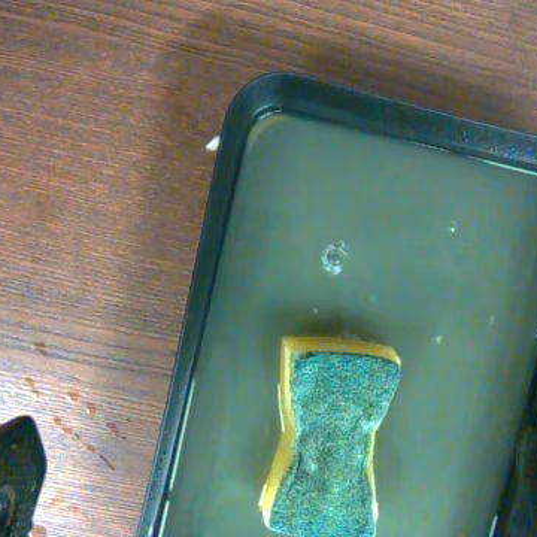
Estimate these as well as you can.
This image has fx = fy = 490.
To line up with the sponge @ (337, 372), the gripper must shift right.
Along where the gripper points, the separation between its tips and the sponge @ (337, 372) is 4.3 in.
